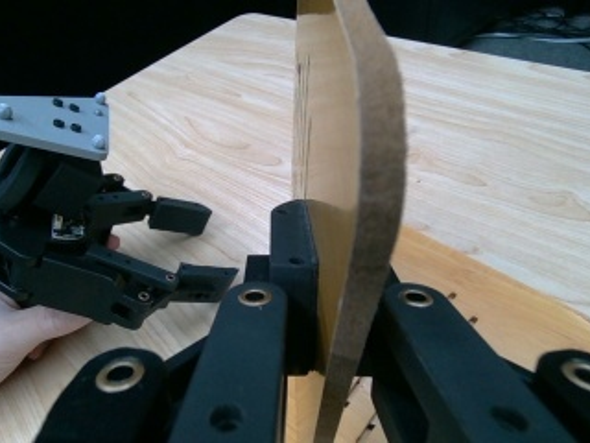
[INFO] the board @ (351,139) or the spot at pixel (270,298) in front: the board @ (351,139)
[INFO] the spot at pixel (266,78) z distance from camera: 444 millimeters
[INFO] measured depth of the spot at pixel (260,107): 405 millimeters
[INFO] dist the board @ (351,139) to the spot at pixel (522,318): 204 millimeters
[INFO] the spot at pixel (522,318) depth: 211 millimeters
